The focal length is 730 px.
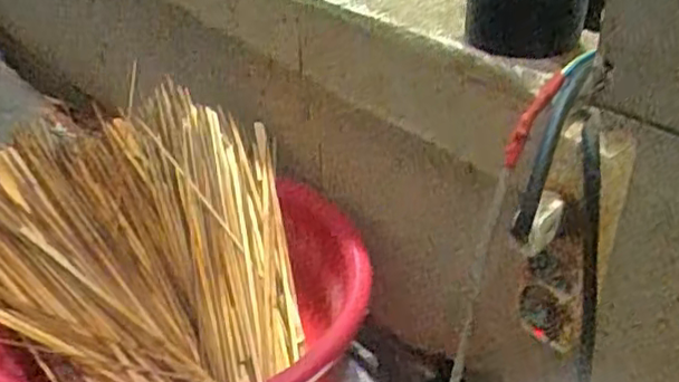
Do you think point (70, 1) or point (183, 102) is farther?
point (70, 1)

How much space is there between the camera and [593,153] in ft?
1.511

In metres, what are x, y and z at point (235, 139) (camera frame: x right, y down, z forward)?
(-0.112, -0.056, 0.781)

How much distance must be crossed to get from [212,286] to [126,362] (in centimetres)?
11.7

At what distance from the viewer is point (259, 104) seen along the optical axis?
33.27 inches

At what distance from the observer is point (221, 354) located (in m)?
0.677

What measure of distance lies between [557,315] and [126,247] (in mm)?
440

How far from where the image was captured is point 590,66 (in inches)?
18.55

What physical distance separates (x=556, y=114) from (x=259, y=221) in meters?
0.367

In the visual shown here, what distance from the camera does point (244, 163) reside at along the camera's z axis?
796mm

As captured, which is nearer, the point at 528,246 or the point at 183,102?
the point at 528,246

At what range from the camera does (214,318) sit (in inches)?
27.61

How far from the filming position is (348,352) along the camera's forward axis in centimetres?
77.6

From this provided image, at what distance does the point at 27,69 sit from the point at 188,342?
3.946 ft

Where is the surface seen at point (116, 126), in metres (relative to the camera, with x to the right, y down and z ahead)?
(-0.246, -0.071, 0.802)

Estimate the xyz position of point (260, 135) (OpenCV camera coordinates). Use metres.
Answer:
(-0.089, -0.062, 0.819)

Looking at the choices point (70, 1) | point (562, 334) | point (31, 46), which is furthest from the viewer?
point (31, 46)

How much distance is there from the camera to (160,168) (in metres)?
0.766

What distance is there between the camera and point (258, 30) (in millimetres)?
807

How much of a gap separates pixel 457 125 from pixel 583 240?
18.0 centimetres

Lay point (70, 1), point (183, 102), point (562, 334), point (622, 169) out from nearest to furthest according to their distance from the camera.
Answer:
point (622, 169), point (562, 334), point (183, 102), point (70, 1)

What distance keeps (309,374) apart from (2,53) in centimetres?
152.0
